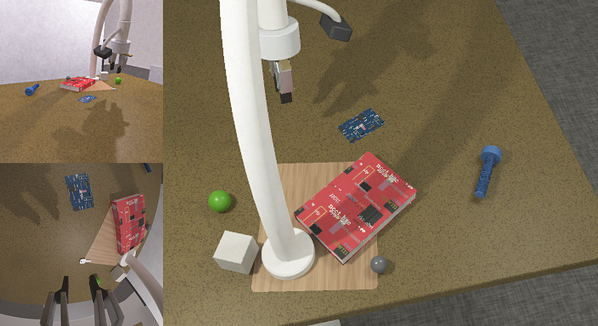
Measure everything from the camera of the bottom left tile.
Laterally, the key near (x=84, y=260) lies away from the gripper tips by 2.8 cm right.
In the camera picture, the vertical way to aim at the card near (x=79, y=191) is up.
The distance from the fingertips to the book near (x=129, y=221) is 21.1 cm.
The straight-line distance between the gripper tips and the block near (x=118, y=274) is 26.5 cm.
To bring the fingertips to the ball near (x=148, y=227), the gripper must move 29.3 cm right, 7.2 cm up and 15.2 cm forward.
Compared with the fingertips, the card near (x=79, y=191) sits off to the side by 0.7 cm right.
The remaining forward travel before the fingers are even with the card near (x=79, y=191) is 10.1 cm.
